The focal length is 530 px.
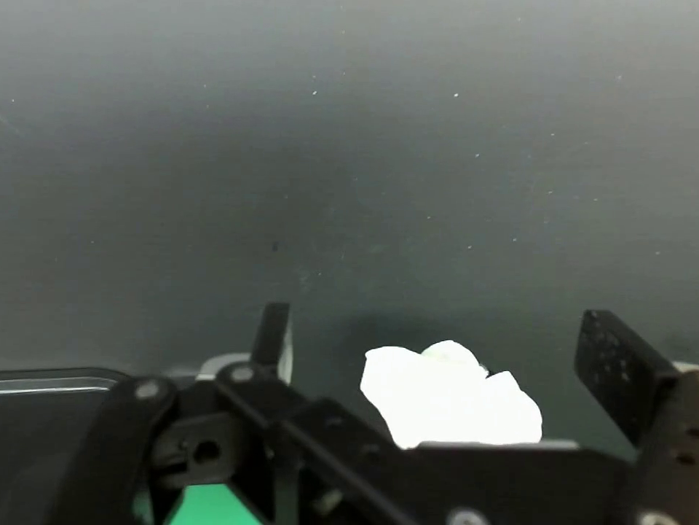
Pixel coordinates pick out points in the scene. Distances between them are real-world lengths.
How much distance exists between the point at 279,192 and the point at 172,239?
0.357 ft

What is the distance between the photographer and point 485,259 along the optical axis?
1.781 ft

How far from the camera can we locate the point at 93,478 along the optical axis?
8.3cm

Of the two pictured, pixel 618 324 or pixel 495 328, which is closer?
pixel 618 324

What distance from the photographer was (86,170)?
17.69 inches

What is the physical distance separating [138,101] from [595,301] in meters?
0.497

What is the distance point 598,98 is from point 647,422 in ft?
1.375

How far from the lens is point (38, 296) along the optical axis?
501 millimetres

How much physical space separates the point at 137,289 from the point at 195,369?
112mm

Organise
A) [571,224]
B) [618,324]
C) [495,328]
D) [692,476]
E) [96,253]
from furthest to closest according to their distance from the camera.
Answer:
[495,328]
[571,224]
[96,253]
[618,324]
[692,476]

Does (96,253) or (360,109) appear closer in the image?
(360,109)

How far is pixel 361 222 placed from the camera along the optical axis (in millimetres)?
505

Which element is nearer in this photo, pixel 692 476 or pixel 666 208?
pixel 692 476

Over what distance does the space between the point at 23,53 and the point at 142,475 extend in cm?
42.9

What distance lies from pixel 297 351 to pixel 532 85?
344mm

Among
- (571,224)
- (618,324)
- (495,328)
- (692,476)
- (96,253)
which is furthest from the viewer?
(495,328)

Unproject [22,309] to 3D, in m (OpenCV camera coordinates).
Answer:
(-0.314, 0.045, 0.505)

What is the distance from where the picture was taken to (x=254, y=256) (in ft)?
1.669

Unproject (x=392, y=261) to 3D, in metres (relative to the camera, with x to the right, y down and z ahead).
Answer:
(0.042, -0.001, 0.530)

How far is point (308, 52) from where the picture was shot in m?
0.427

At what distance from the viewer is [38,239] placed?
0.473 meters

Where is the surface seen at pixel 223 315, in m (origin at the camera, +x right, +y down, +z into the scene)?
(-0.127, 0.054, 0.538)

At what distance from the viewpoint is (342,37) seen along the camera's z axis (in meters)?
0.425
